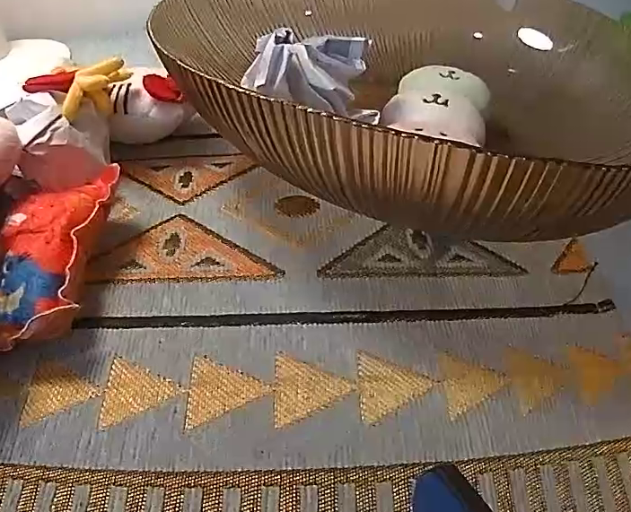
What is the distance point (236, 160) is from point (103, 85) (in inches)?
2.89

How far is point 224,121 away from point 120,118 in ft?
0.266

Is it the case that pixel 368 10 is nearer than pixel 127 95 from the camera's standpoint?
No

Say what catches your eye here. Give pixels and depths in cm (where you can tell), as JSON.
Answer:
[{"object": "white plush", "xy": [442, 105], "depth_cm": 25.1}, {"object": "red pouch", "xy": [38, 262], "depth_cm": 17.0}, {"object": "ribbed glass bowl", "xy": [495, 190]}, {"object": "paper ball", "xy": [307, 69], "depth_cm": 22.2}]

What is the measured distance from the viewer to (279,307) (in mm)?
193

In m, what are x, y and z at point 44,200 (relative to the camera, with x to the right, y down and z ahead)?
(-0.104, -0.024, 0.197)

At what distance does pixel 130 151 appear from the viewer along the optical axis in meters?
0.269

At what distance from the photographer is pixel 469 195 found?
0.156 meters

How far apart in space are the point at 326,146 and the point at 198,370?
0.080 meters

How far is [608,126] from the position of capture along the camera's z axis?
0.256 metres

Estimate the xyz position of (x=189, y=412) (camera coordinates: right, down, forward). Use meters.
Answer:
(-0.037, 0.047, 0.157)

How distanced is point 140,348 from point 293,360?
5.1 cm

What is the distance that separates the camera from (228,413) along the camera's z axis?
15.8cm

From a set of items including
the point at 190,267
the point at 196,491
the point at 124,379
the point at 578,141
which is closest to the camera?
the point at 196,491

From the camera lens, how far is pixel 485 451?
0.155m

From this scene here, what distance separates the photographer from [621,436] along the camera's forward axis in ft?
0.524

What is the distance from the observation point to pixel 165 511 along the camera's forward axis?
0.132 meters
